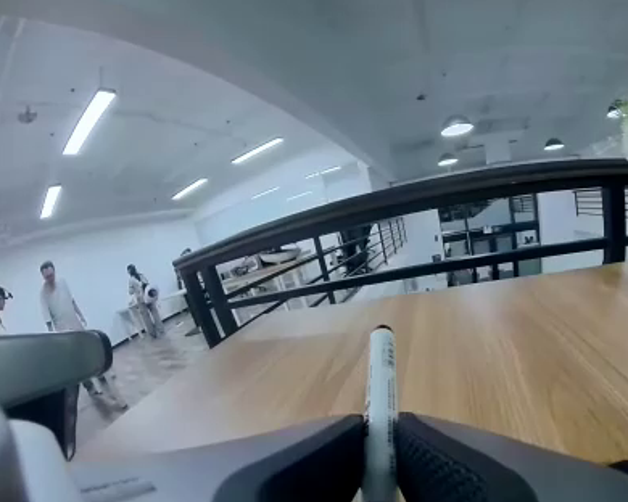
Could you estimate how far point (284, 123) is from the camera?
14.083ft

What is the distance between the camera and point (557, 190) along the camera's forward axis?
43.4cm

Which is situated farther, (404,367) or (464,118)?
(464,118)

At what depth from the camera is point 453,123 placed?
10.278 feet

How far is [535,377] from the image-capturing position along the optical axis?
152 millimetres

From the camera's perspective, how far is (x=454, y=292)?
1.490 ft

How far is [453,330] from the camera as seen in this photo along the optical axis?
30.5cm

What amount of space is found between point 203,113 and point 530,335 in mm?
4459

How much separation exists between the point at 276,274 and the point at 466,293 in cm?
128.6

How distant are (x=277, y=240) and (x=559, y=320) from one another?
75.5 centimetres

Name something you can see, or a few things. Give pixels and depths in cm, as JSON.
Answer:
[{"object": "marker", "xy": [379, 396], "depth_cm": 10.2}]

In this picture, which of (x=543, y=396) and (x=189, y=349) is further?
(x=189, y=349)

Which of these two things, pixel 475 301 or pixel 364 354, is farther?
pixel 475 301

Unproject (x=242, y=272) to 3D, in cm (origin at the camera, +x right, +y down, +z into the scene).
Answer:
(-74.6, 21.1, 259.7)

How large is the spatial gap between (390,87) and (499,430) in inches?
172.50

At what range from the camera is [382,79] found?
10.649 ft

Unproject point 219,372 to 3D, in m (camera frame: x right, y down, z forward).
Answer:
(-0.184, 0.214, 0.422)

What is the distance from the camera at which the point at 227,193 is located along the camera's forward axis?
6.067 meters
